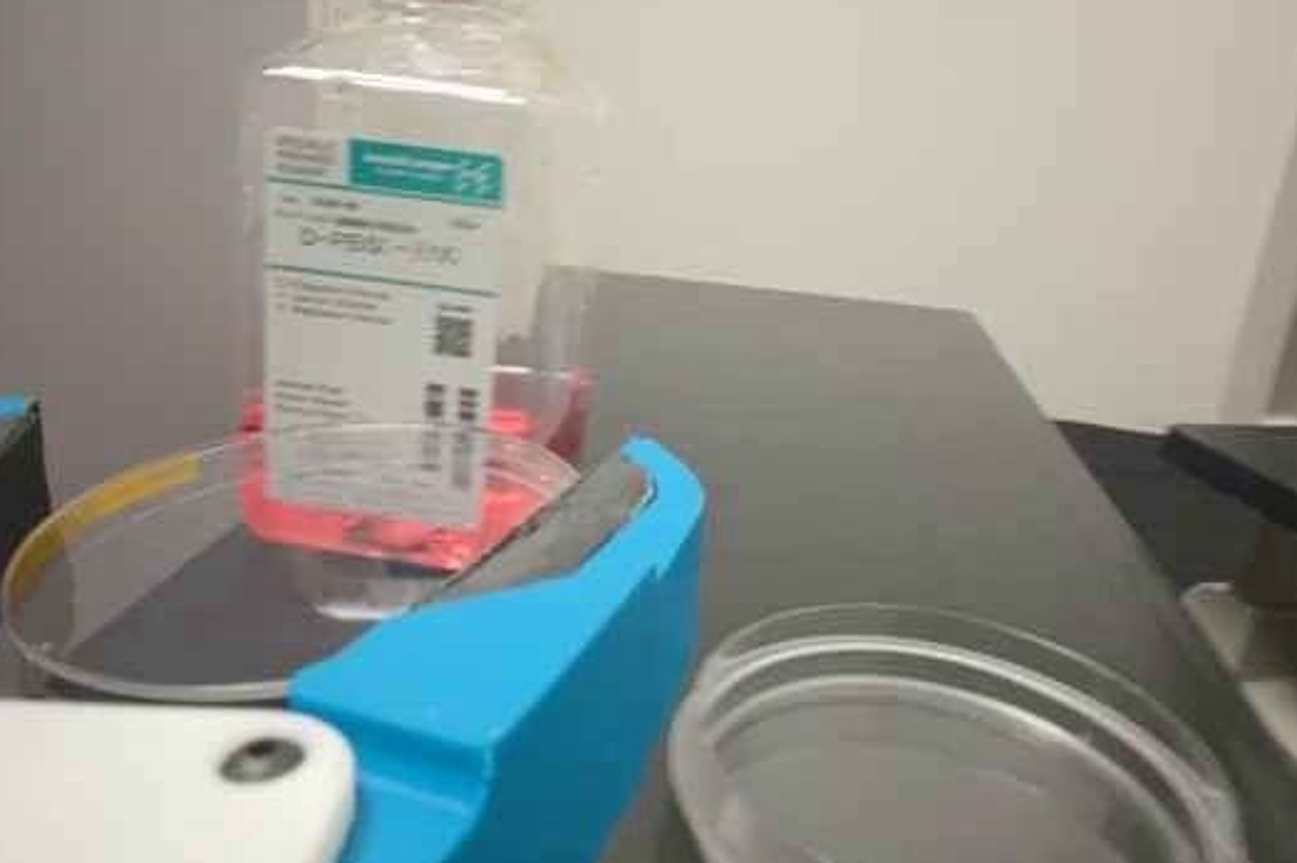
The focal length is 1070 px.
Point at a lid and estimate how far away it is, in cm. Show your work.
Pixel: (903, 779)
Edges: (673, 782), (1226, 782)
Span in the image = 1226 - 673 = 553 px
Actual span ≈ 10.0 cm
Distance = focal length * actual span / span in the image = 1070 * 10.0 / 553 = 19.3 cm
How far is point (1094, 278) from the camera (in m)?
0.957
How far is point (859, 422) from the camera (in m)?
0.422
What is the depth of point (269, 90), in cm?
24.2
